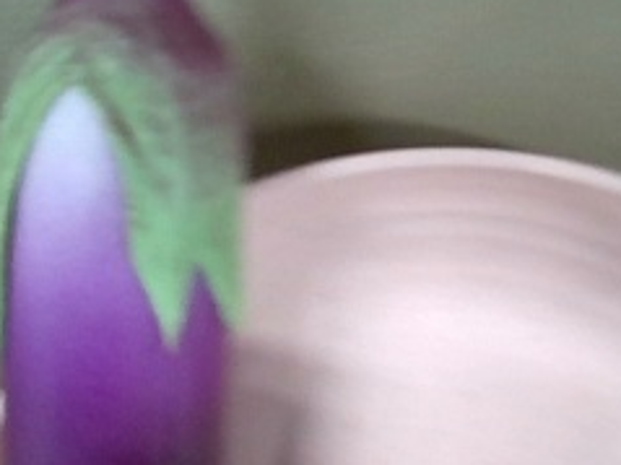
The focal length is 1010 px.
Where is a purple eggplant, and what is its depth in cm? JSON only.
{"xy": [107, 461], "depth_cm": 14.2}
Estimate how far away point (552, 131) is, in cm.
20.3
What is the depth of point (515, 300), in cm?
20.5
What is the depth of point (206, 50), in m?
0.143
